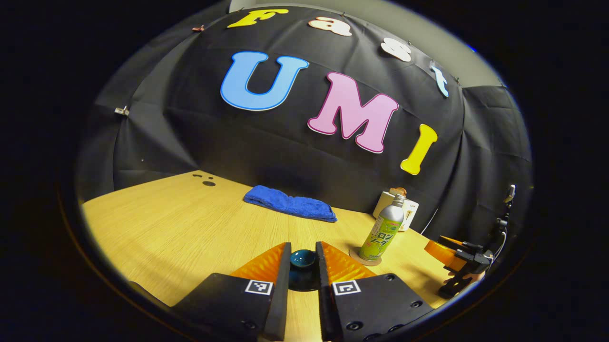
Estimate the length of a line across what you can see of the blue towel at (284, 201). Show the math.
True size ≈ 34.6 cm
Edges: (247, 192), (335, 215)
Size in the image = √((335 − 247)² + (215 − 192)²) = 91 px
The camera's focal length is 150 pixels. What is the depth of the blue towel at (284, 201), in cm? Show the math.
Distance = focal length × true size / size in the image = 150 × 34.6 / 91 = 57.0 cm
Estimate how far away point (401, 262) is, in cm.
29.1
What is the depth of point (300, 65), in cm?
49.8
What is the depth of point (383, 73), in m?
0.56
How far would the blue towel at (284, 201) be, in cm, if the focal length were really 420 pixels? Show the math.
Distance = focal length × true size / size in the image = 420 × 34.6 / 91 = 159.7 cm
